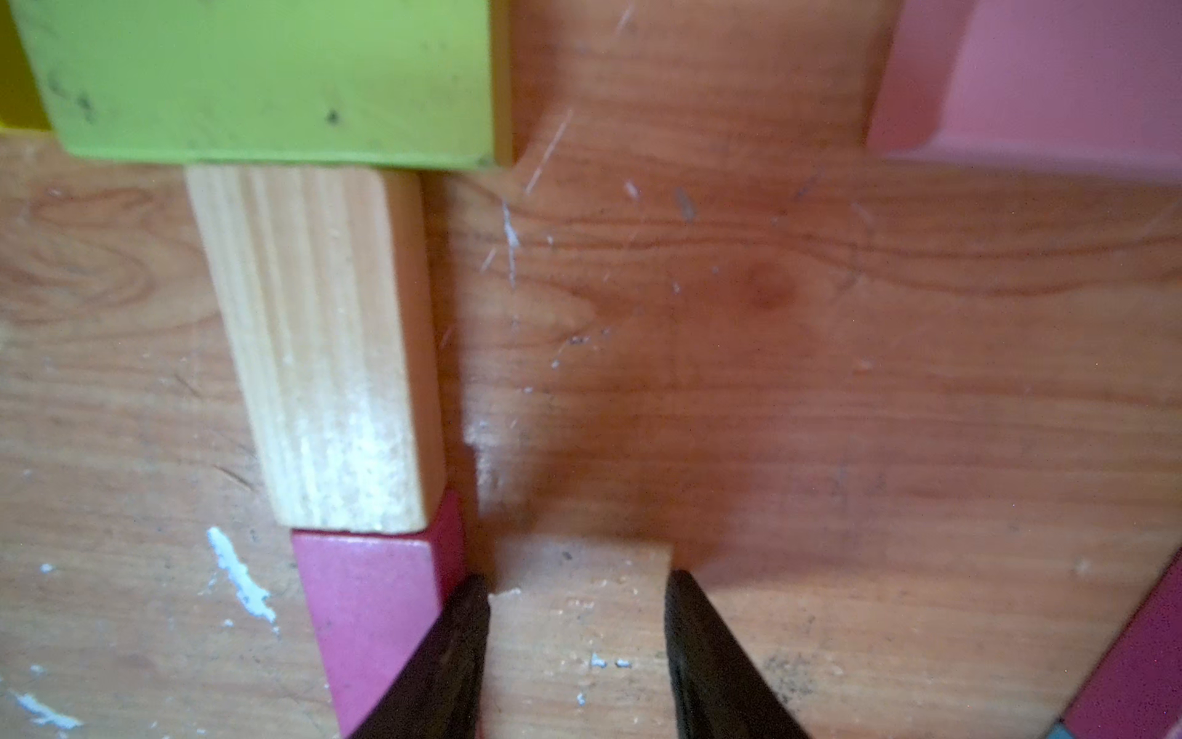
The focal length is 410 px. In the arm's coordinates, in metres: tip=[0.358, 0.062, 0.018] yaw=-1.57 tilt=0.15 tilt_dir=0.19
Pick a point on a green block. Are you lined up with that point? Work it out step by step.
Green block: pixel (166, 80)
Where the gripper would land: (583, 581)
Offset right in the image ≈ -0.058 m
Offset up in the image ≈ 0.094 m
Image right, in the arm's axes = (cos(yaw), sin(yaw)) = (cos(-1.57), sin(-1.57)) = (0.001, -1.000)
Image up, in the arm's axes = (-sin(yaw), cos(yaw)) = (1.000, 0.001)
Move = offset right × image right + offset up × image up = -0.058 × (0.001, -1.000) + 0.094 × (1.000, 0.001) = (0.094, 0.058) m
New position = tip + move = (0.358, 0.062) + (0.094, 0.058) = (0.452, 0.120) m
Distance to move = √(0.094² + 0.058²) = 0.110 m
Lined up (within 0.02 m)? 0.110 ≥ 0.02, so no
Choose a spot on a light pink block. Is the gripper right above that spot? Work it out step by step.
Light pink block: pixel (379, 583)
Where the gripper would land: (583, 581)
Offset right in the image ≈ -0.041 m
Offset up in the image ≈ 0.011 m
Image right, in the arm's axes = (cos(yaw), sin(yaw)) = (cos(-1.57), sin(-1.57)) = (0.001, -1.000)
Image up, in the arm's axes = (-sin(yaw), cos(yaw)) = (1.000, 0.001)
Move = offset right × image right + offset up × image up = -0.041 × (0.001, -1.000) + 0.011 × (1.000, 0.001) = (0.011, 0.041) m
New position = tip + move = (0.358, 0.062) + (0.011, 0.041) = (0.369, 0.103) m
Distance to move = √(0.011² + 0.041²) = 0.042 m
Lined up (within 0.02 m)? 0.042 ≥ 0.02, so no
